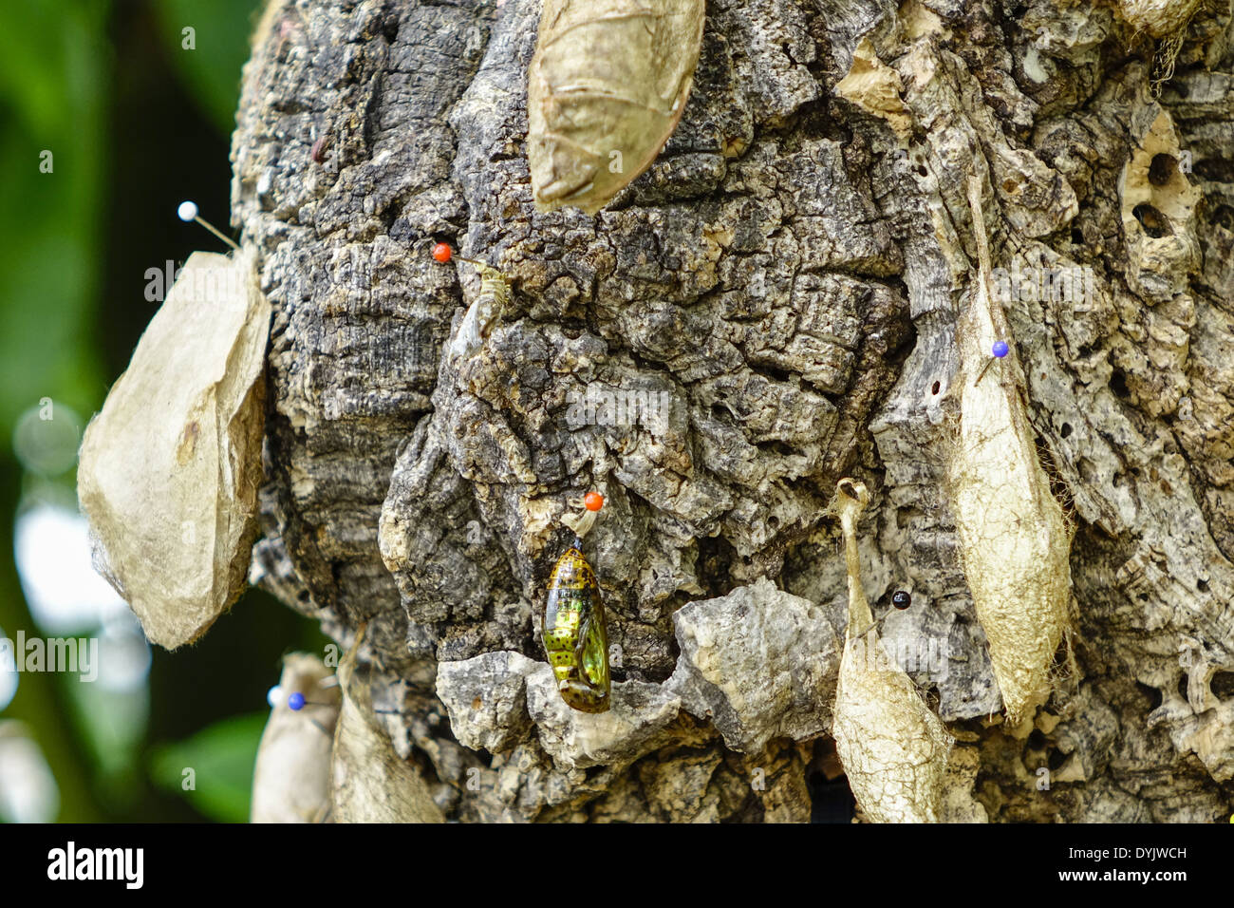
Tell me the distance from the camera to the spotted pupa at column 578, row 625.
A. 12.6 centimeters
B. 23.9 centimeters
Answer: B
What is the longest dimension of the spotted pupa at column 578, row 625?
A. 5.7 centimeters
B. 3.7 centimeters
Answer: B
In the real world, how long is the dried pupal case at column 1006, row 503?
A. 4.5 centimeters
B. 8.8 centimeters
Answer: B
Would you mind estimating how wide the dried pupal case at column 1006, row 503 is?
A. 1.7 centimeters
B. 3.0 centimeters
Answer: A
What does the spotted pupa at column 578, row 625 measure across?
Answer: 1.0 centimeters
